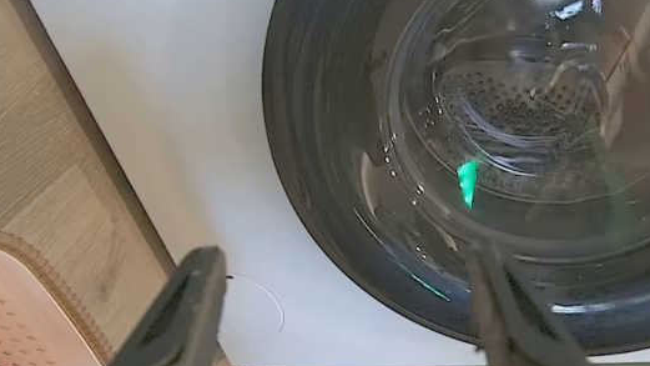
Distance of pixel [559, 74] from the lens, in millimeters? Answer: 485
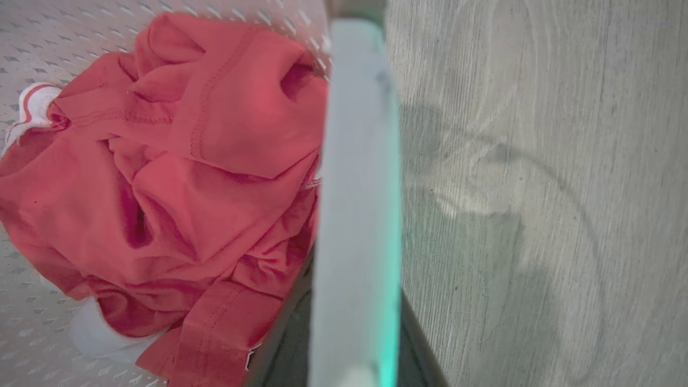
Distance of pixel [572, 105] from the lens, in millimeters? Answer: 190
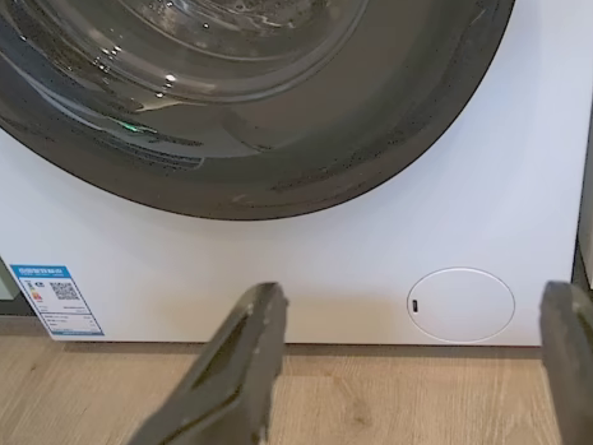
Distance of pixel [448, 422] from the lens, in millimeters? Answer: 648
